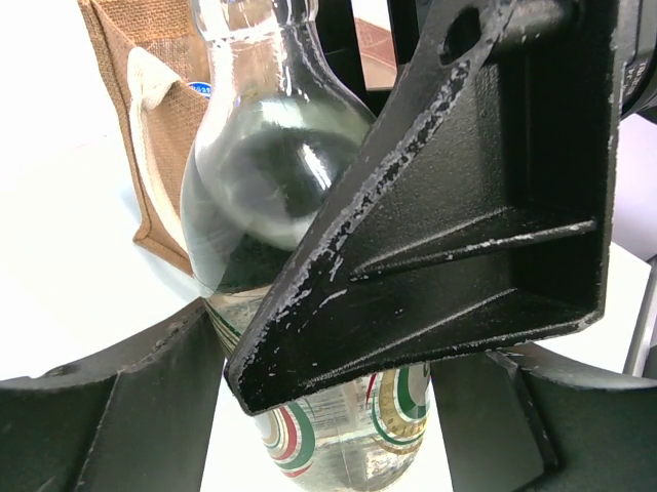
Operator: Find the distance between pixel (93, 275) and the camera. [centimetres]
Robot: Roughly 41.8 centimeters.
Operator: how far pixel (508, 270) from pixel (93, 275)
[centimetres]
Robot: About 43.6 centimeters apart.
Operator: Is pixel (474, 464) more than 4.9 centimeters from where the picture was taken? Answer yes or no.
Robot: yes
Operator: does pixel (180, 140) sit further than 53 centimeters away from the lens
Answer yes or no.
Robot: no
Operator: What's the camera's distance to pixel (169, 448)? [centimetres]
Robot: Roughly 9.3 centimeters.
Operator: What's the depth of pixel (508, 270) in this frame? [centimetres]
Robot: Somewhere near 9.4 centimeters.
